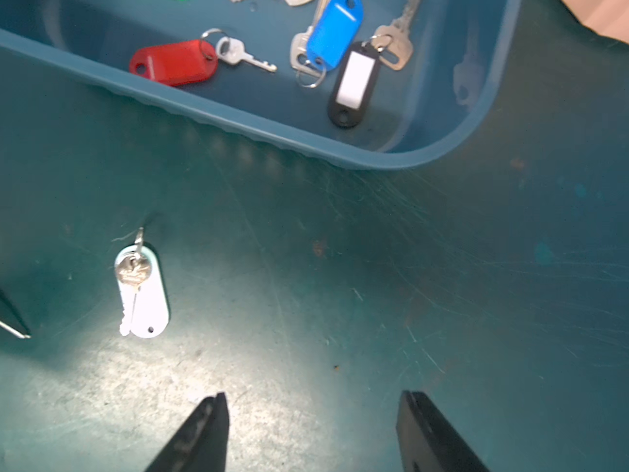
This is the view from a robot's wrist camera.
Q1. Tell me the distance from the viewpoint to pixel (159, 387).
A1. 182 millimeters

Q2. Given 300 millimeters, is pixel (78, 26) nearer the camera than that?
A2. yes

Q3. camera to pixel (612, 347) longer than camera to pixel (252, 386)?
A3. yes

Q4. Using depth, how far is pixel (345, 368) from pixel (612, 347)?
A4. 178 millimeters

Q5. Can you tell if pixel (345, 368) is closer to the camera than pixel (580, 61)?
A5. yes

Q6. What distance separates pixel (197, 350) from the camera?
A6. 186 millimeters

